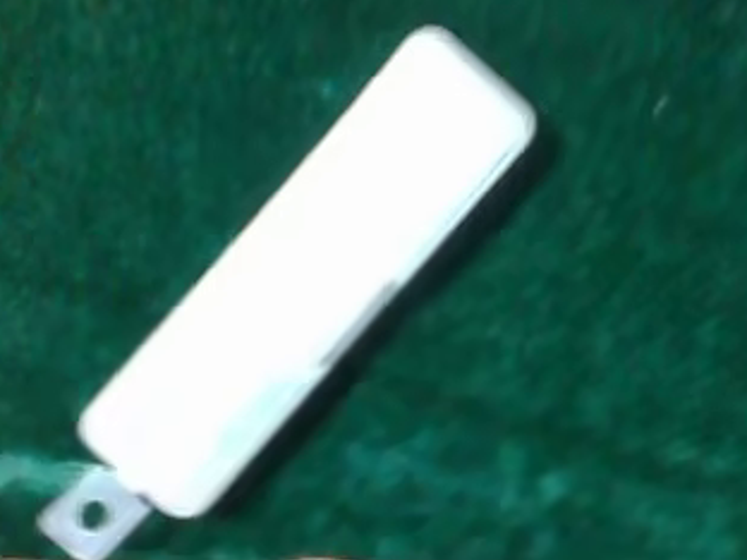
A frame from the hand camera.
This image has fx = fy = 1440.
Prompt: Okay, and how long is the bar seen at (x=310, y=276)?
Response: 14.9 centimeters

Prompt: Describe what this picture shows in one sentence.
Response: A long white object with rounded corners and a small tab with a hole at one end lies diagonally on a green surface.

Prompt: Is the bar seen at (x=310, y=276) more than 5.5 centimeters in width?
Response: no

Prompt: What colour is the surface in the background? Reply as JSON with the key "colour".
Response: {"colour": "green"}

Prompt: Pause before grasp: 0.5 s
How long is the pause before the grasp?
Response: 0.5 s

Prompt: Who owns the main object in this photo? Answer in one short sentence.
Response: The photo can't tell us who owns it.

